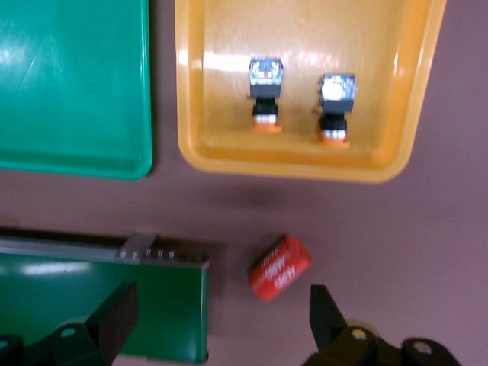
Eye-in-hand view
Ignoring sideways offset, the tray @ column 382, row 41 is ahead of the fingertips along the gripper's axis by 179 millimeters.
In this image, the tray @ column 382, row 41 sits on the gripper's right.
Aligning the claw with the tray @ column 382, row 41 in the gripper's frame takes 162 millimeters to the right and 197 millimeters up.
